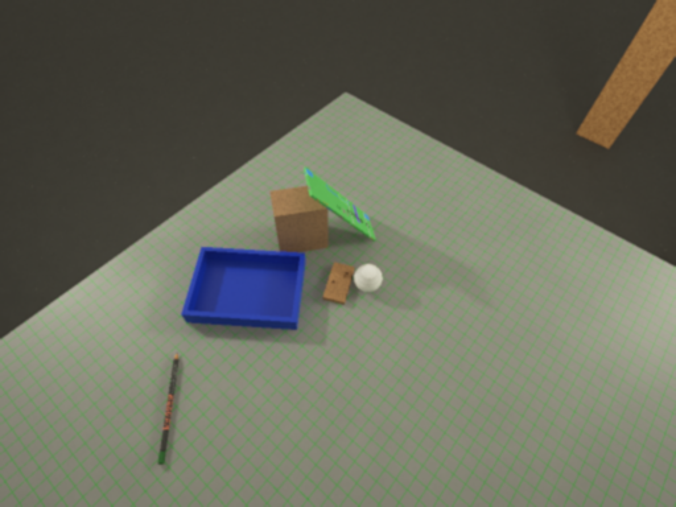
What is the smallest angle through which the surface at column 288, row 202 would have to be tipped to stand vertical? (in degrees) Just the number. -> 90
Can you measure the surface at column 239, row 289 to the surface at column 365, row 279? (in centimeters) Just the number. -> 19.9
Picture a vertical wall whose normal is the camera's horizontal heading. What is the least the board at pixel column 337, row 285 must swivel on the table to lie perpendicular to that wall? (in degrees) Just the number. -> 13
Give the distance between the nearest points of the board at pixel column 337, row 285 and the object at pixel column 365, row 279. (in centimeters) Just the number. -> 0.8
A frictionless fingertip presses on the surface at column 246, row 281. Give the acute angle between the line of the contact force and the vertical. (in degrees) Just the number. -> 0
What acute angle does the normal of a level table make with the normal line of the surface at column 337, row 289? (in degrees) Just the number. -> 1
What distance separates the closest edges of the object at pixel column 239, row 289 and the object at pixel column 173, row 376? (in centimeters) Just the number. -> 4.8
